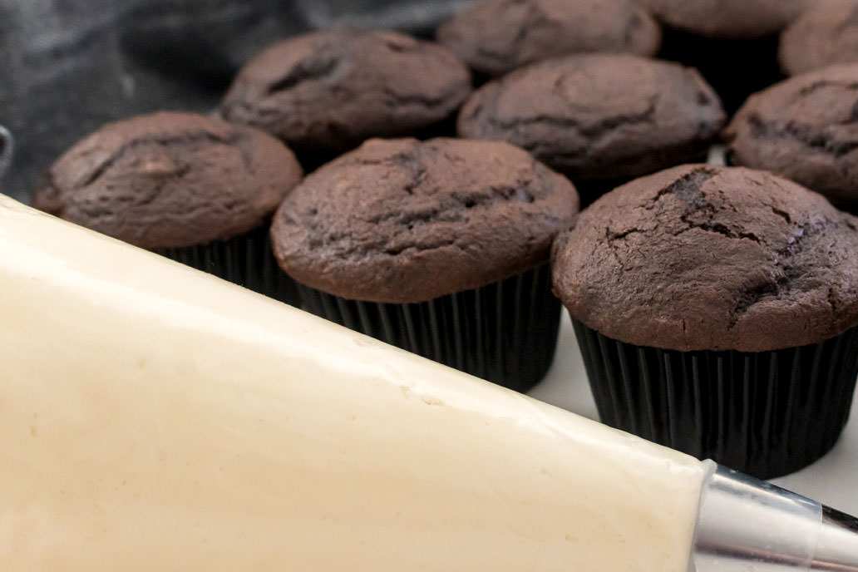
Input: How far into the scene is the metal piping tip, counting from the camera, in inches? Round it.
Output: 10 inches
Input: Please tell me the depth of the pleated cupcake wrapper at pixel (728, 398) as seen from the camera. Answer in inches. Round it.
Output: 12 inches
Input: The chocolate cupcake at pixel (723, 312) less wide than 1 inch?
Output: no
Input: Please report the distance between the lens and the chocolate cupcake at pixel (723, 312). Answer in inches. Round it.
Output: 11 inches
